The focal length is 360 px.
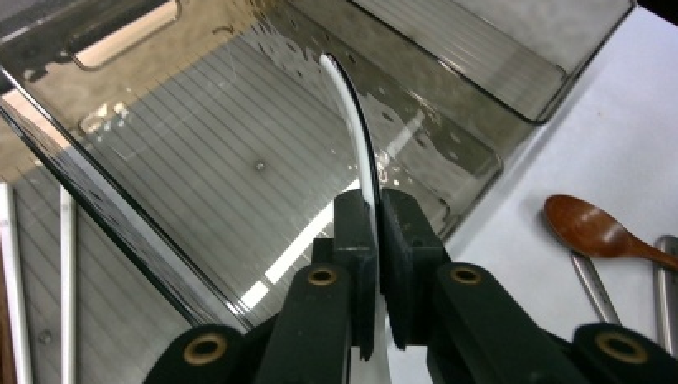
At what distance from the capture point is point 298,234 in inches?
9.78

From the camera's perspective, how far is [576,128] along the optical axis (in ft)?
0.99

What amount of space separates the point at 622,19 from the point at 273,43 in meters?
0.27

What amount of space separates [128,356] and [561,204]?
30.0 centimetres

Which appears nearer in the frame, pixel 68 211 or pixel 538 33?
pixel 68 211

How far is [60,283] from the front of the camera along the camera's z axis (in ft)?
0.74

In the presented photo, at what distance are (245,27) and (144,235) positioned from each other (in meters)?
0.20

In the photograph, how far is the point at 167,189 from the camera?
0.26 m

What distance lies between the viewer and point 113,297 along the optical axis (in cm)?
22.5

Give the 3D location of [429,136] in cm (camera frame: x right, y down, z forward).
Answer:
(7.2, -4.4, 28.5)

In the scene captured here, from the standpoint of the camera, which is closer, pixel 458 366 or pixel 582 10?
pixel 458 366

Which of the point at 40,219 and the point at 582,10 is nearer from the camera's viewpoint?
the point at 40,219

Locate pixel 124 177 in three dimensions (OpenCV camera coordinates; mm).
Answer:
(-153, -10, 256)

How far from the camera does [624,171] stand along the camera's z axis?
28.9 cm

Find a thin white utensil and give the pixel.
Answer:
[348, 111]

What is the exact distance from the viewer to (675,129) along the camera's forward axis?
0.31 meters

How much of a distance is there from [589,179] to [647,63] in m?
0.16

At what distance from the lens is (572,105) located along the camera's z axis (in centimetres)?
31.3
